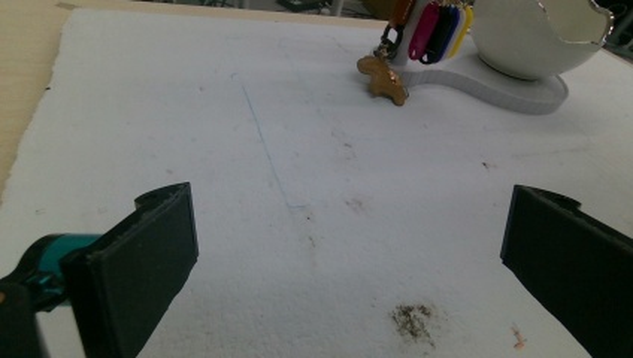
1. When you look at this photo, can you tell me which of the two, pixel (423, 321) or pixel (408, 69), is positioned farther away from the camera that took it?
pixel (408, 69)
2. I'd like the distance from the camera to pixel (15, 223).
14.6 centimeters
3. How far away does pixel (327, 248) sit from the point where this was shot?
17.3 centimeters
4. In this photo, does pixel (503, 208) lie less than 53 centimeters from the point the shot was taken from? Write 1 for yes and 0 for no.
1
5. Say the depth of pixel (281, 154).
21.5 centimeters
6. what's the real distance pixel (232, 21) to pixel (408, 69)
19.0 centimeters
